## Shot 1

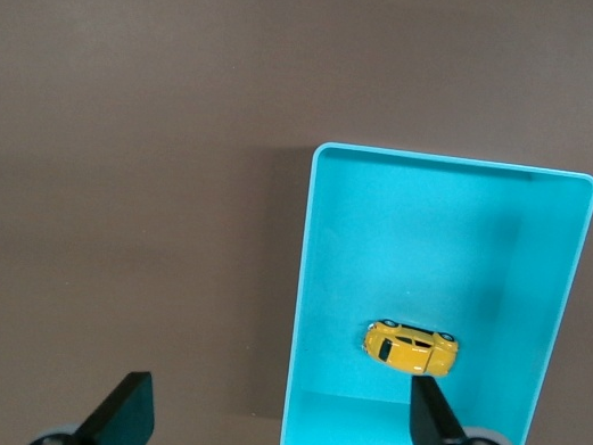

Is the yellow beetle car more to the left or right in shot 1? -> right
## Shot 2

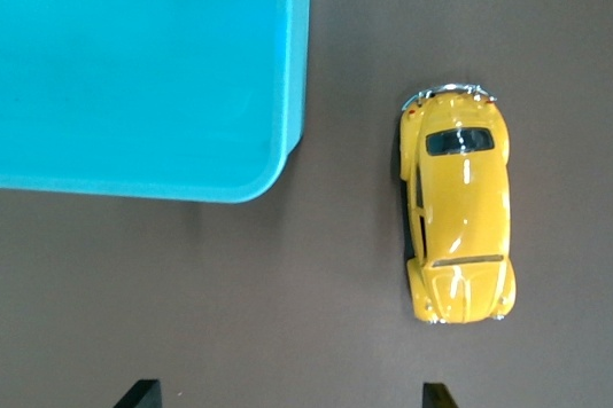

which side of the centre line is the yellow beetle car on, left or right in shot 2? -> right
